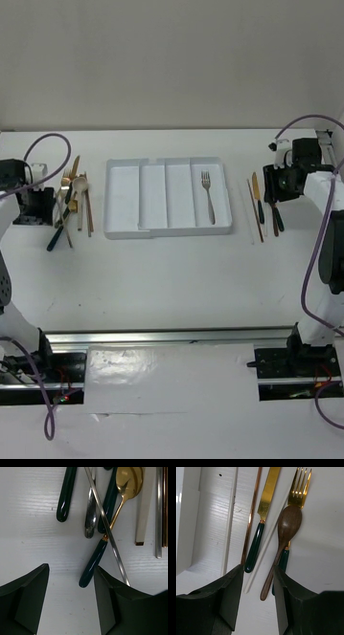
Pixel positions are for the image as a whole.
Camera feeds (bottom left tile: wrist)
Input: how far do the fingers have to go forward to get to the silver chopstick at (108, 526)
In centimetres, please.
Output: About 5.4 cm.
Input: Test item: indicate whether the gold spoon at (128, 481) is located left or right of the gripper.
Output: Right.
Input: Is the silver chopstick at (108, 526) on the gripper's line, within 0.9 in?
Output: No.
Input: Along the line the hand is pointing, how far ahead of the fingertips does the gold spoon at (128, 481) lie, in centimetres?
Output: About 8.2 cm.
